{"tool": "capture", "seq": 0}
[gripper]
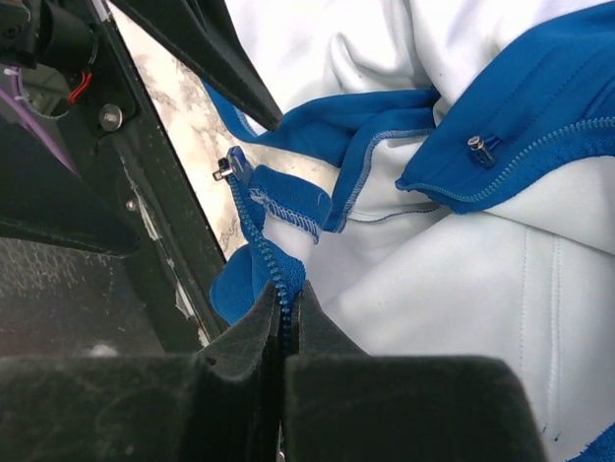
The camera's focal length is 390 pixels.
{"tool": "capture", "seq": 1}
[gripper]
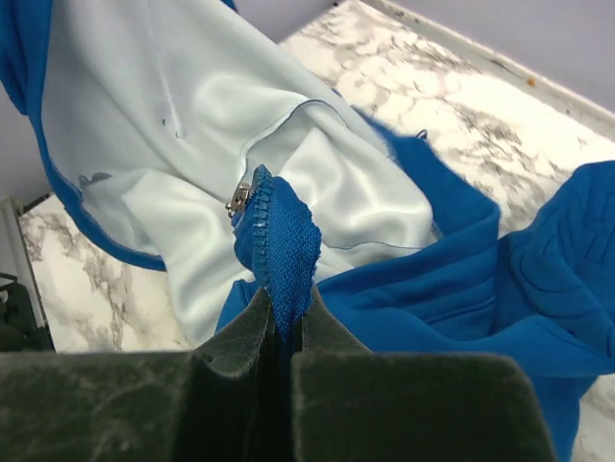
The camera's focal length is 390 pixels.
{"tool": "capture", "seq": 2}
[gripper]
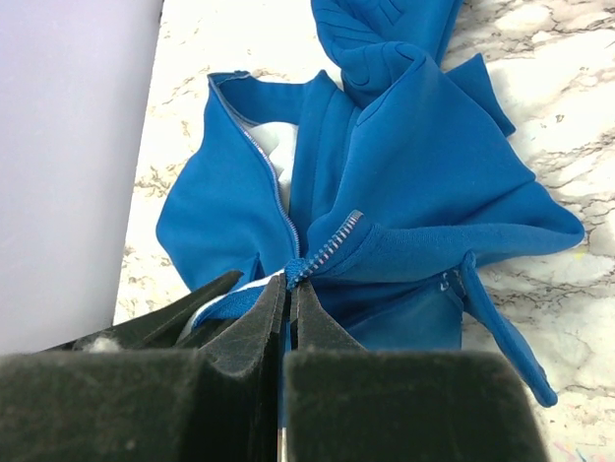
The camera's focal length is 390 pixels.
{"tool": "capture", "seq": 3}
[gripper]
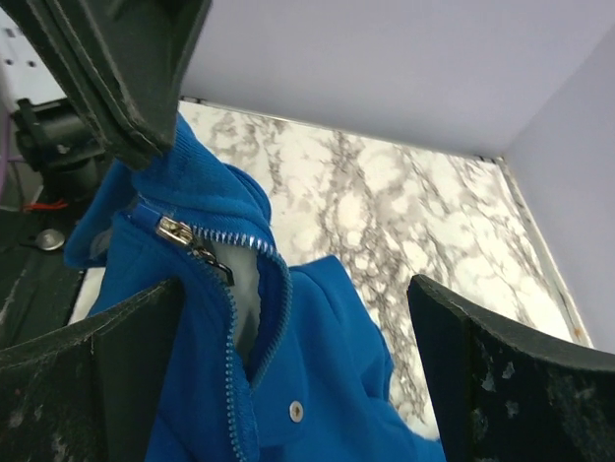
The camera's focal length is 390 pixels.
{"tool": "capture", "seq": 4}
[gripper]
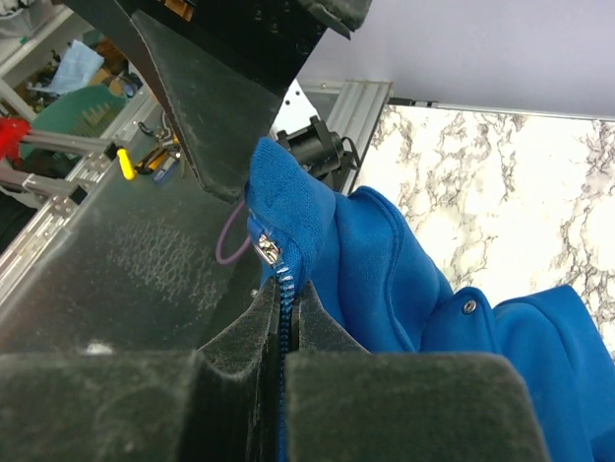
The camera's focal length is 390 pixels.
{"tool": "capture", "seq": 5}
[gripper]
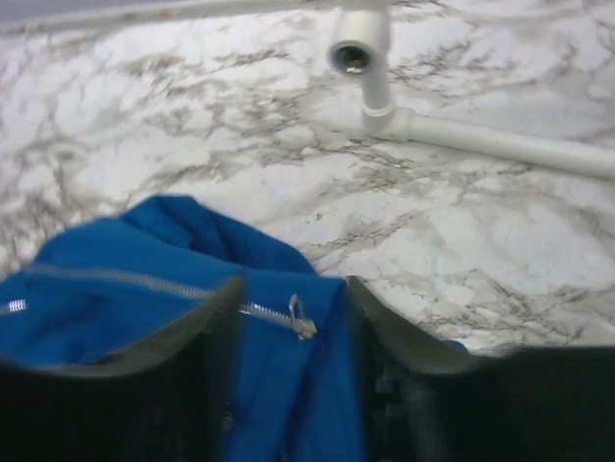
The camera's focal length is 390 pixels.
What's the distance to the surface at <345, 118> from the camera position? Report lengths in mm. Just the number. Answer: 426
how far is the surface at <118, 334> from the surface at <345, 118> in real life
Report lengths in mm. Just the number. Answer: 307
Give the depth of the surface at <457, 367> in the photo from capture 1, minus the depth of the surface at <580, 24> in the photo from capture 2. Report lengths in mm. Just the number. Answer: -293
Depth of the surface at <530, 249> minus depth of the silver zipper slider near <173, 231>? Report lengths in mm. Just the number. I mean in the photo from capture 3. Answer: 579
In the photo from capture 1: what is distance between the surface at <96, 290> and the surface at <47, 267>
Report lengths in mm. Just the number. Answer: 107
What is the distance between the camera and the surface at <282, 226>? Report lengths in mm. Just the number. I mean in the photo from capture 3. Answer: 578
